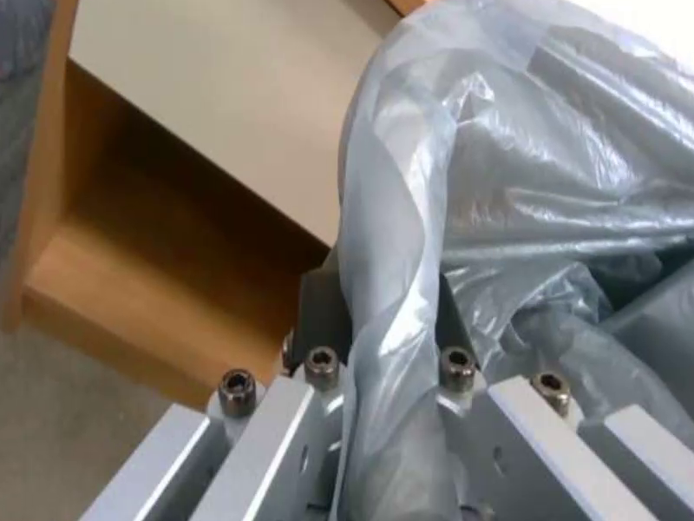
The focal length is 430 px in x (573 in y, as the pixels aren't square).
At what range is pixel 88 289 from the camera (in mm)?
432

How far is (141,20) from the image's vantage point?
0.261 metres

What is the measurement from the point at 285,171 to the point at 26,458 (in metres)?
0.330

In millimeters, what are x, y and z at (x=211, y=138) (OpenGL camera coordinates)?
(-100, 67, -305)

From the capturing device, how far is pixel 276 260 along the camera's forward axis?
0.636m

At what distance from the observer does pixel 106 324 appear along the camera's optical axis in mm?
427

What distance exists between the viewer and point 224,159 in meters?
0.314

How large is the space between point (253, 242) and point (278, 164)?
0.322 metres

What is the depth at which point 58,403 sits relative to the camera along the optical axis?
1.396ft

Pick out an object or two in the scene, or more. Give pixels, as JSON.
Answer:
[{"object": "thin grey see-through plastic bag", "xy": [534, 185]}]

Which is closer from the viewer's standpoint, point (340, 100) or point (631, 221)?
point (631, 221)

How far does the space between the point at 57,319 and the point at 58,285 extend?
30 millimetres

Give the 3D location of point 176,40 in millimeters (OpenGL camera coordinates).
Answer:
(-110, 106, -267)

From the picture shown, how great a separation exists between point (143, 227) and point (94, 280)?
0.087m

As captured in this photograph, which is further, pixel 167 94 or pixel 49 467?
pixel 49 467

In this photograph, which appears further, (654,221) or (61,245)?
(61,245)

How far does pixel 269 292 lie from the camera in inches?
23.40

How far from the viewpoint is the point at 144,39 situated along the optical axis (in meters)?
0.268
